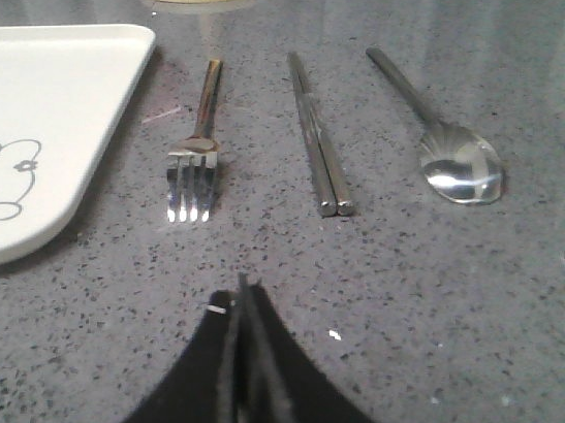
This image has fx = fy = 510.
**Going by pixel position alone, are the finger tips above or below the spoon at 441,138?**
In the picture, the finger tips are below the spoon at 441,138.

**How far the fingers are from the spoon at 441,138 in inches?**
About 6.8 inches from the spoon at 441,138.

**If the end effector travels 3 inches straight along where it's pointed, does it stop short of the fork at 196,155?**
yes

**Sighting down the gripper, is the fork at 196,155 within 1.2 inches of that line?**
yes

